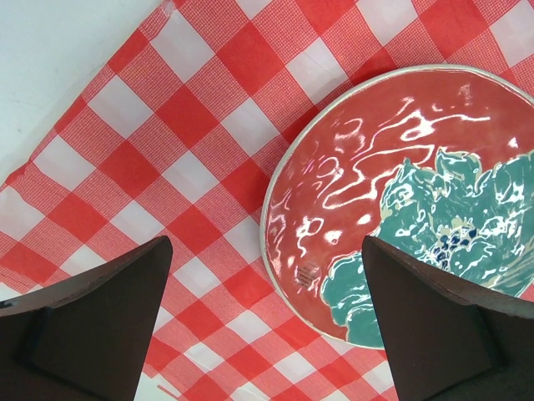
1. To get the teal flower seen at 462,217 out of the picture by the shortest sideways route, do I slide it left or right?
right
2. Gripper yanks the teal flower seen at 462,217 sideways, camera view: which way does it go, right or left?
left
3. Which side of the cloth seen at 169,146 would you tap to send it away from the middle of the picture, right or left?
right
